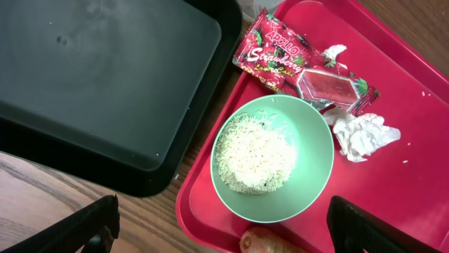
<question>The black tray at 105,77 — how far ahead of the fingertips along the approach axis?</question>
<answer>0.135 meters</answer>
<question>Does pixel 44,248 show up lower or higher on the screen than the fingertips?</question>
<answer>lower</answer>
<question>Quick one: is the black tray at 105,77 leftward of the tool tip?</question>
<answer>yes</answer>
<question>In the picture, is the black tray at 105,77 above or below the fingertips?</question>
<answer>above</answer>
